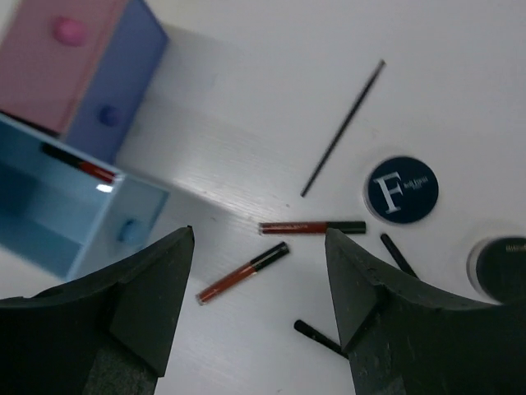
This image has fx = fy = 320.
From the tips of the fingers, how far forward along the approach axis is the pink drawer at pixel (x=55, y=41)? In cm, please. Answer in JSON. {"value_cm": 15.8}
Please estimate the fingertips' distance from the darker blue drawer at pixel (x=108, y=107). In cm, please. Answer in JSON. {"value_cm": 25.0}
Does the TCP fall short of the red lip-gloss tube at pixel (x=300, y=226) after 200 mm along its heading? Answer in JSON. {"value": false}
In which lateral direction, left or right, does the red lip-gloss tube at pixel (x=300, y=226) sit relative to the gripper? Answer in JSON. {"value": "right"}
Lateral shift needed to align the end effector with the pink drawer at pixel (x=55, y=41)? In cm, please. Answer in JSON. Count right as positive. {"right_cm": -15.6}
